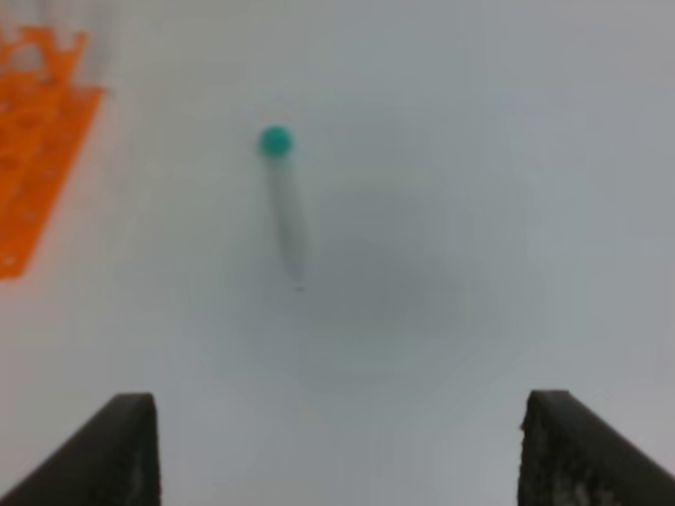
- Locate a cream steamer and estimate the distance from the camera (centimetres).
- Not in view.
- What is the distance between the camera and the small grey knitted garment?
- Not visible.
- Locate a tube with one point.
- 284,209
